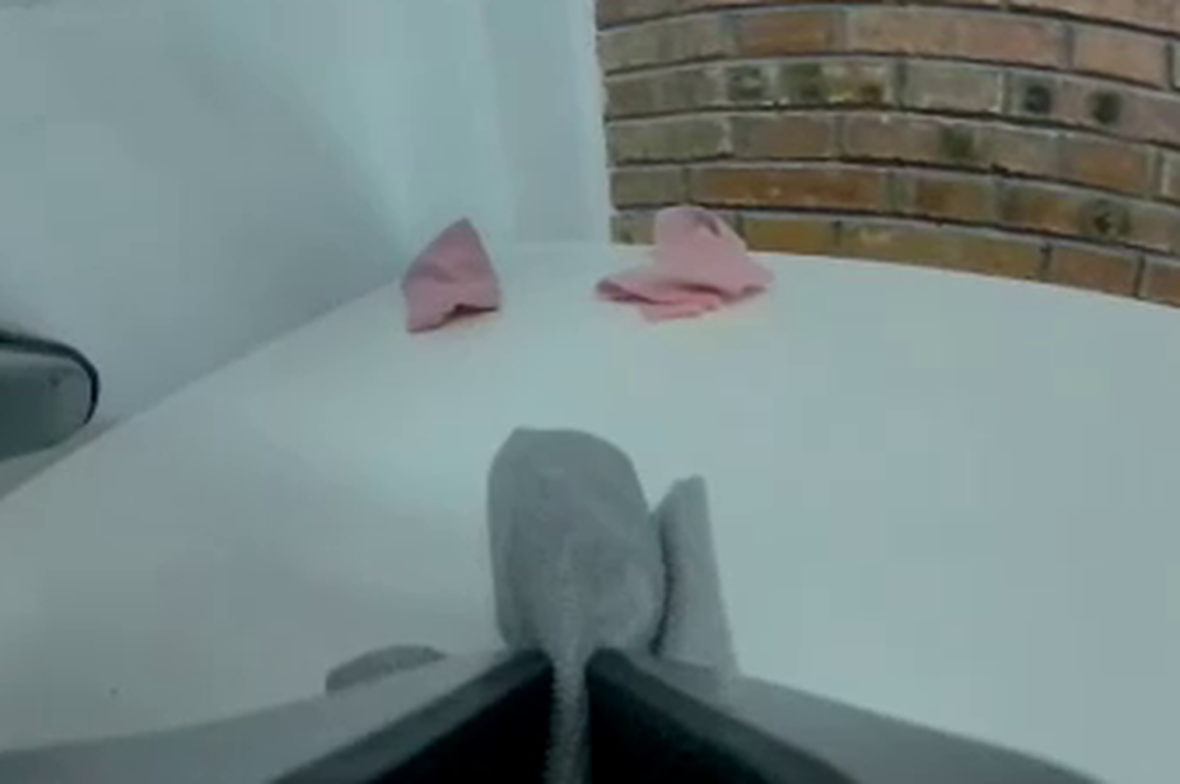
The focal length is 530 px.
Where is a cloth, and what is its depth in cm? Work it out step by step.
Pixel: (453, 281)
Endpoints: (403, 287), (487, 262)
Apparent size = √((487 - 403)² + (287 - 262)²) = 88 px
Real size ≈ 6.7 cm
Depth = focal length × real size / apparent size = 530 × 6.7 / 88 = 40.4 cm
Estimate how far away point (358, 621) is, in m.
0.147
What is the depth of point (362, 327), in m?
0.380
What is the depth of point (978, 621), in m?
0.120
